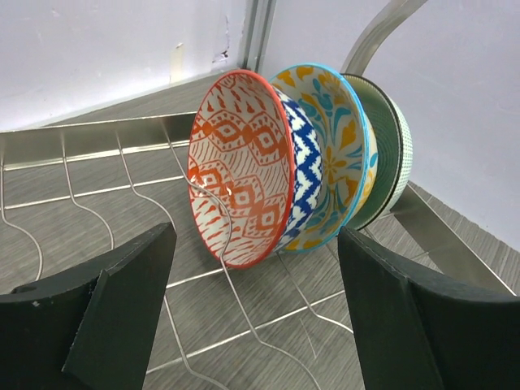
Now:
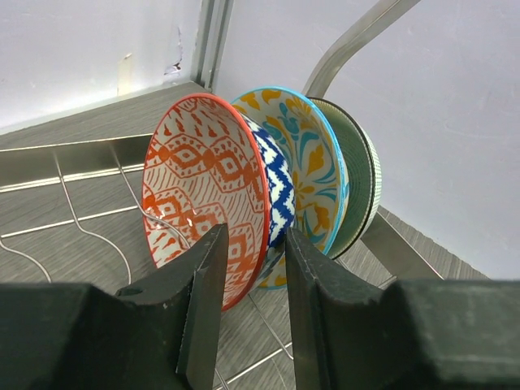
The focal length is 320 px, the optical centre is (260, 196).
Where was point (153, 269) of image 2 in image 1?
[196, 233]
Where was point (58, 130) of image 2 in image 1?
[119, 113]
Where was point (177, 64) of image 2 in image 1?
[225, 52]
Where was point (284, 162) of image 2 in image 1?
[312, 131]
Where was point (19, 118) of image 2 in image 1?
[88, 103]
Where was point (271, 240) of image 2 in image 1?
[296, 199]
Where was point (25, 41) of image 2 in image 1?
[94, 35]
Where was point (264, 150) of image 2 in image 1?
[292, 118]
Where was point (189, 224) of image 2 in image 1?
[229, 194]
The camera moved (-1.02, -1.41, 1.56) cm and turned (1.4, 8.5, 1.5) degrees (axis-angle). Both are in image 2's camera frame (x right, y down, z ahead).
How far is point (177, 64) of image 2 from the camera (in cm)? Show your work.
Match in image 1: (225, 52)
Lens distortion: small
Corrected for the turn = (225, 52) rotated by (-1.4, -8.5, -1.5) degrees = (173, 59)
Disparity in y = 59 − 64 = -5 px, too small to triangulate
Depth ≈ 46.0 cm
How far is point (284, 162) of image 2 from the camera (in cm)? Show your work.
Match in image 1: (312, 131)
Lens distortion: small
Corrected for the turn = (312, 131) rotated by (-1.4, -8.5, -1.5) degrees = (262, 139)
Disparity in y = 139 − 162 = -23 px
Pixels from centre = 139 − 196 = -57 px
Depth = (focal length × move down − pixels from centre × move ahead) / disparity = (320 × (-1.41) − (-57) × 1.56) / (-23) = (-451.2 − (-88.92)) / (-23) = -362.28 / (-23) = 15.8 cm
